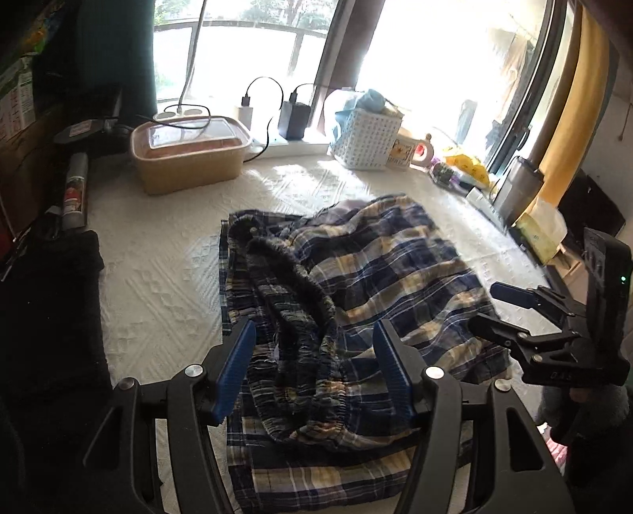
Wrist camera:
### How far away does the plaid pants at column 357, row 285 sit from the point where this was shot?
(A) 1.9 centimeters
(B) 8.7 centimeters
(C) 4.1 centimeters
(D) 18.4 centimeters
(D)

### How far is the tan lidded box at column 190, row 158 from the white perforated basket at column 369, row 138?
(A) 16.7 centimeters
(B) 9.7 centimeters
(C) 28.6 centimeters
(C)

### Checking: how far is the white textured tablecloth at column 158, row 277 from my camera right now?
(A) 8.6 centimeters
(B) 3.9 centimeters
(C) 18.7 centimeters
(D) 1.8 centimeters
(C)

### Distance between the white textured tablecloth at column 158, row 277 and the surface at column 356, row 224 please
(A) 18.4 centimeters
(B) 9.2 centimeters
(A)

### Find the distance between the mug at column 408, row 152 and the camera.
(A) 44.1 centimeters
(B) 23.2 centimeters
(A)

